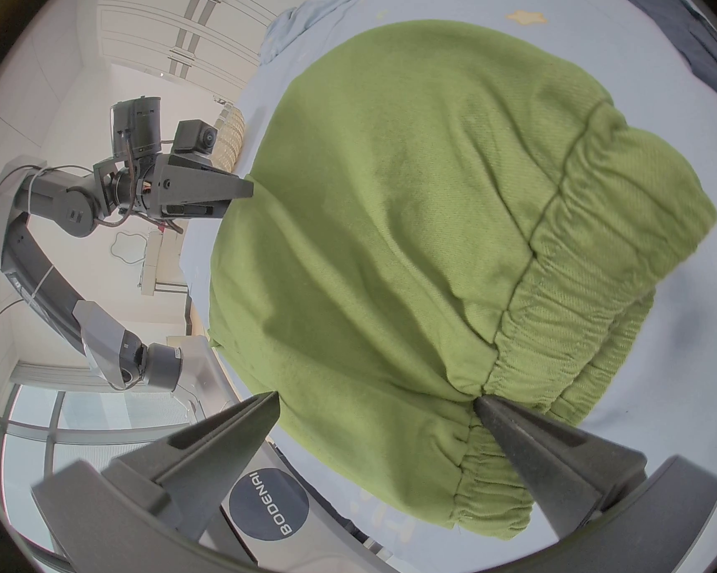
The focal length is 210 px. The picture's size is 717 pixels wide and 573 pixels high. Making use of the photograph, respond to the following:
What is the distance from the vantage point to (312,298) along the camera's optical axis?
0.390 ft

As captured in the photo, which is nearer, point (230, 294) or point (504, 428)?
point (504, 428)

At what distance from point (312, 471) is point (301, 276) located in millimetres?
158

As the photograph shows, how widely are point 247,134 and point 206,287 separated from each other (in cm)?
35.1

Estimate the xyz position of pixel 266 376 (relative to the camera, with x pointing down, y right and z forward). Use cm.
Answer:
(5.4, -5.6, 12.0)

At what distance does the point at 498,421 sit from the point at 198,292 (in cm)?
59.1

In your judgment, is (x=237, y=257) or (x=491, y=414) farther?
(x=237, y=257)

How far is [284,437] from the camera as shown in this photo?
169mm

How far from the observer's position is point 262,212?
0.467ft

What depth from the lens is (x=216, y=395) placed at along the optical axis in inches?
11.08

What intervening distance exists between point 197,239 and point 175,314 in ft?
10.81

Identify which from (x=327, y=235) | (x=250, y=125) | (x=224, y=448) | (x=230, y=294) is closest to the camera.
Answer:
(x=224, y=448)

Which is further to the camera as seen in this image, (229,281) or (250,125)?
(250,125)

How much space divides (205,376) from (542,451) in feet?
1.46

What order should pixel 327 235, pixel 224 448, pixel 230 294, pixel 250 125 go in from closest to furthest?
pixel 224 448 → pixel 327 235 → pixel 230 294 → pixel 250 125

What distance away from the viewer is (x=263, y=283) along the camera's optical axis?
0.12 metres

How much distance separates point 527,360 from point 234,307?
0.17 metres

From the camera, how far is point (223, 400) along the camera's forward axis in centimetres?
27.0

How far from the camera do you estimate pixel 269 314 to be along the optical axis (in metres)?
0.12

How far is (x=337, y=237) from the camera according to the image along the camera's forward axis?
4.75 inches

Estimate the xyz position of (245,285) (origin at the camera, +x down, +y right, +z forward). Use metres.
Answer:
(-0.001, -0.075, 0.133)

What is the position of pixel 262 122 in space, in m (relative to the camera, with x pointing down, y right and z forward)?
(-0.326, -0.196, 0.349)

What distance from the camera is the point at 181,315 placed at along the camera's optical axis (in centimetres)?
282.5
